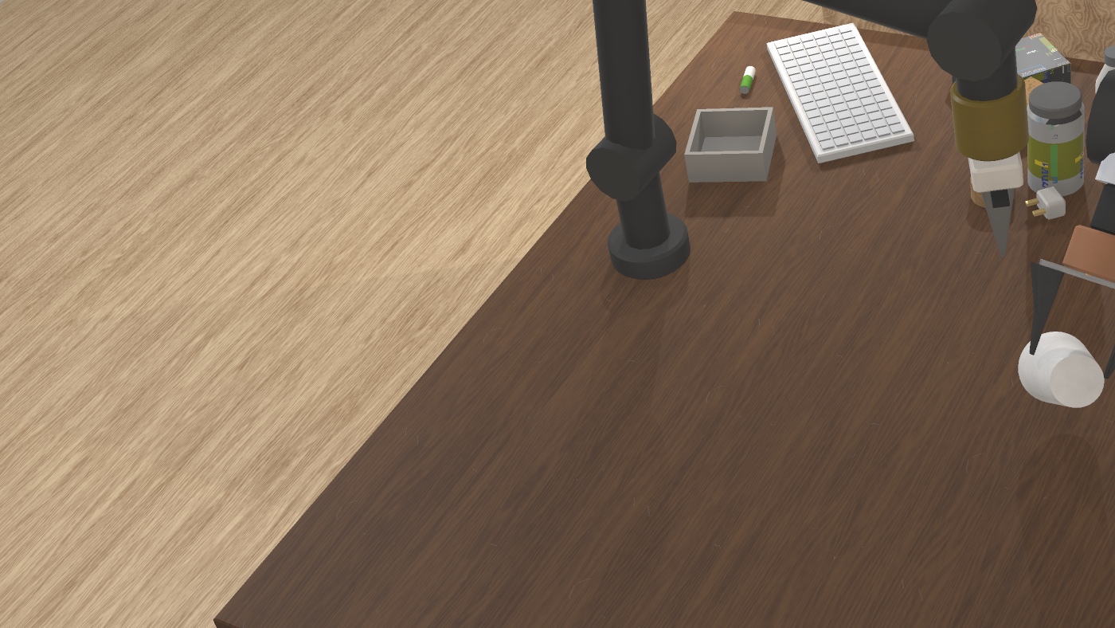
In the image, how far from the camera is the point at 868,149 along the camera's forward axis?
2301mm

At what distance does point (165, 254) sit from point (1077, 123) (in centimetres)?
204.5

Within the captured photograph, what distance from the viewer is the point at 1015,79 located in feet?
5.692

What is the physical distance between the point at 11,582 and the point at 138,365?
534 millimetres

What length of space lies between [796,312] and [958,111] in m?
0.408

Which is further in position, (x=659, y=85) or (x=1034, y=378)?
(x=659, y=85)

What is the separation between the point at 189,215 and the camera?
3645 millimetres

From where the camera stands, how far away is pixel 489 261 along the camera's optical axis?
10.930 ft

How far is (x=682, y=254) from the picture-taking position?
7.173 feet

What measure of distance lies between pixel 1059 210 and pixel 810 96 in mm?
421

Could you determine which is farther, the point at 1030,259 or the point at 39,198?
the point at 39,198

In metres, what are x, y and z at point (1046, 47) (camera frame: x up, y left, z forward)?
(0.359, -0.660, 2.346)

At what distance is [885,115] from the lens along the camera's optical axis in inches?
91.80

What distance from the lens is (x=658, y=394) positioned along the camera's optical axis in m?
2.026

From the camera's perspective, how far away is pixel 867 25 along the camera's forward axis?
2917mm

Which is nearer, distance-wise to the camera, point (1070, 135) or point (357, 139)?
point (1070, 135)

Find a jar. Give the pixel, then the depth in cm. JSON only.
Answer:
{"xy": [1056, 138], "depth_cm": 209.8}

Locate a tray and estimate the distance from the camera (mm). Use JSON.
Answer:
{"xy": [730, 145], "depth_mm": 2371}

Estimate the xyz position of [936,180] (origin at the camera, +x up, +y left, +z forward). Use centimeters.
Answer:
(17.1, -48.7, 223.3)
